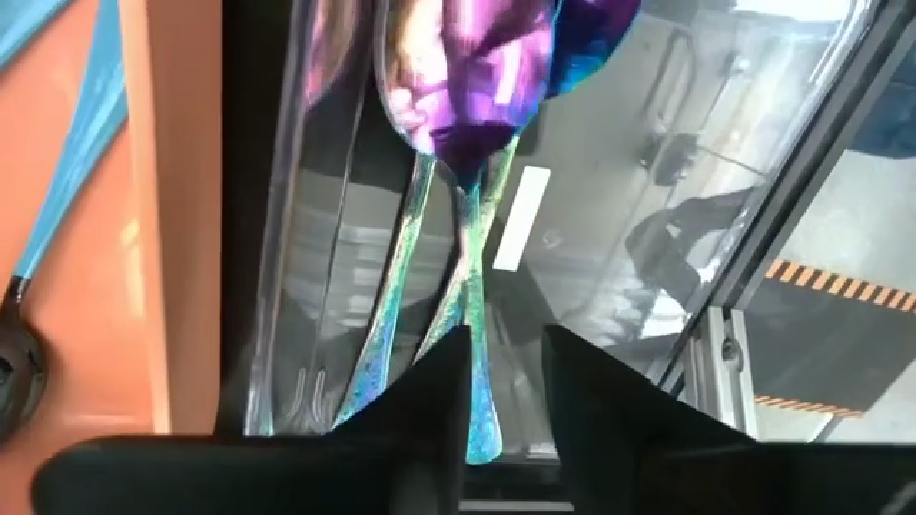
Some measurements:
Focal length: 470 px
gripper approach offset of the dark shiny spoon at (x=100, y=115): 0.028 m
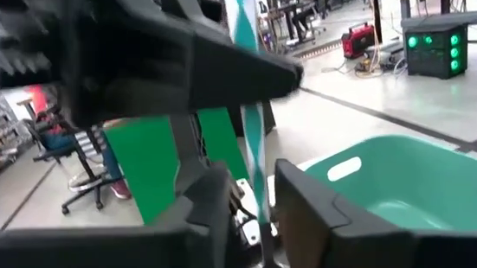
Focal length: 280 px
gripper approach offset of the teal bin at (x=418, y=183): 0.261 m
